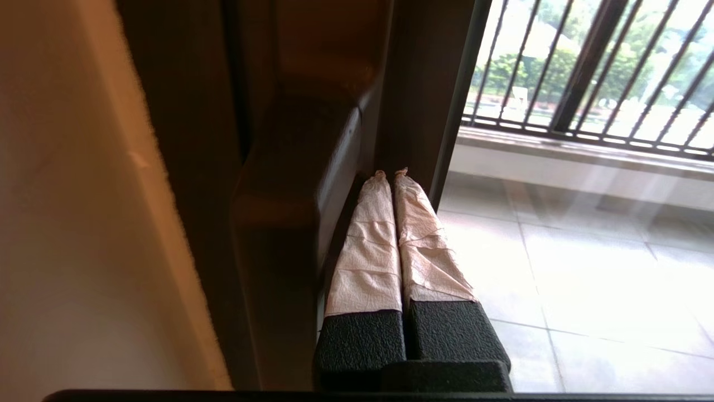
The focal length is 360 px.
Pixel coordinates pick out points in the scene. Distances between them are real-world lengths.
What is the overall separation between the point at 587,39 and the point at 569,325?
1475 millimetres

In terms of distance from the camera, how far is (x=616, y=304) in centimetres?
158.5

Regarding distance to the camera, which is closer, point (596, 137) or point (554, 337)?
point (554, 337)

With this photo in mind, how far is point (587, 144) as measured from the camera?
2.146m

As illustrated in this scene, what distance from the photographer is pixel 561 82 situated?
207.5 centimetres

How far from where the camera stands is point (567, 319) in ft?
4.944

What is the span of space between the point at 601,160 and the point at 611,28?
68.2cm

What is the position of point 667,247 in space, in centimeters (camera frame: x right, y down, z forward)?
(159.8, 22.0, 187.6)

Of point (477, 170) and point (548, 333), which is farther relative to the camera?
point (477, 170)

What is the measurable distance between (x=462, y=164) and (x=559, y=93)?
0.675 meters

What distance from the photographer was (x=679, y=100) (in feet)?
6.527

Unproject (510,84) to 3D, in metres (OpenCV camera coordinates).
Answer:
(0.888, -0.707, 2.140)

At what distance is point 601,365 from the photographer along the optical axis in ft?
4.464

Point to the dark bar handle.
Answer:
(290, 223)

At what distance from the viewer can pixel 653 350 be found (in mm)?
1420

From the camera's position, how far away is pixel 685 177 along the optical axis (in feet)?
6.434

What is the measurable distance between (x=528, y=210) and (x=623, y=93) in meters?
0.848
